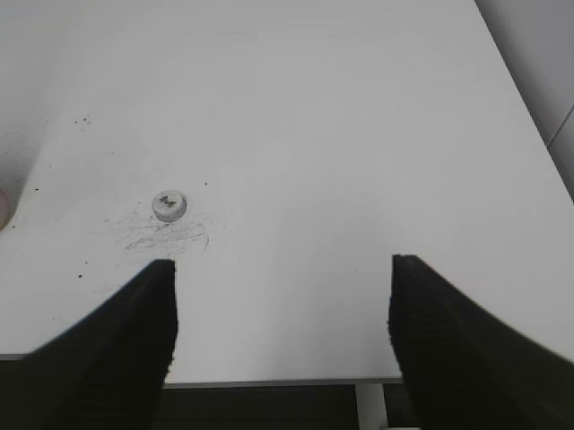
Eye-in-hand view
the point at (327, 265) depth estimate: 382 mm
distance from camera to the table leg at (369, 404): 936 mm
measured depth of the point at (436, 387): 90 mm
